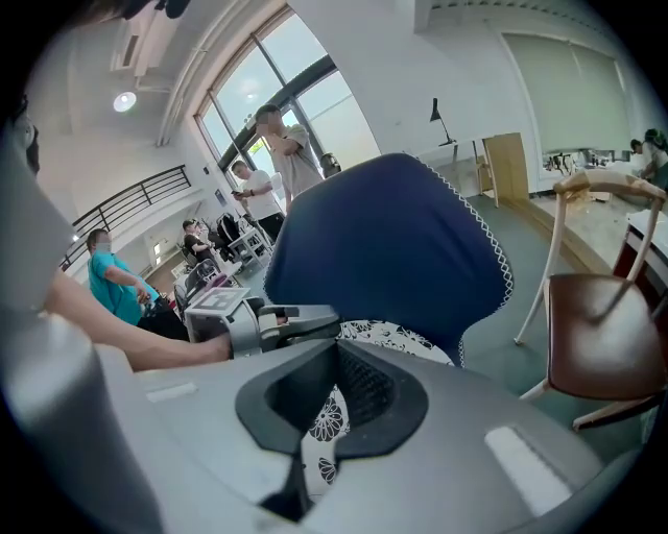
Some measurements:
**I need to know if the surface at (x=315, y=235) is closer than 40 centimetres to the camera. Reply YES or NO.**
YES

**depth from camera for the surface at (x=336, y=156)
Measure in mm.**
roughly 2196 millimetres

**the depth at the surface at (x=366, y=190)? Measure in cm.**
roughly 22.9 centimetres

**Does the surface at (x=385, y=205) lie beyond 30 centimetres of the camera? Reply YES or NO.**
NO

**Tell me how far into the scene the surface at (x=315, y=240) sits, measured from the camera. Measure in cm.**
roughly 29.1 centimetres

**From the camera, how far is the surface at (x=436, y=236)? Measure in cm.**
roughly 18.6 centimetres

